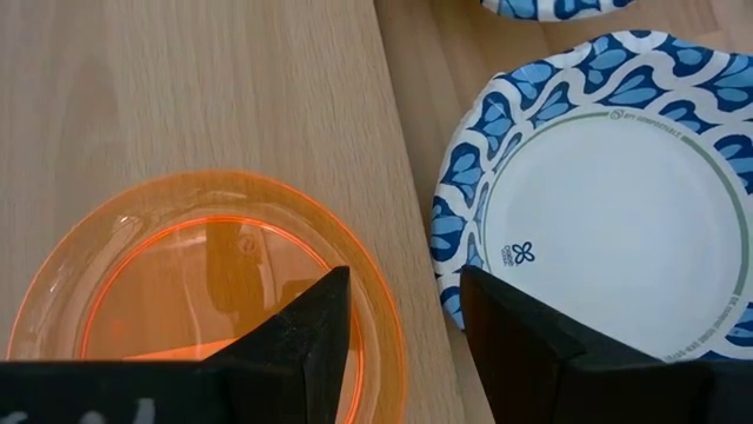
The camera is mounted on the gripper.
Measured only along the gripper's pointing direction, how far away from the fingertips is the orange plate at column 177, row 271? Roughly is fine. ~5 cm
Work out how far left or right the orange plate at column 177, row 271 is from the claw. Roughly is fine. Left by 10 cm
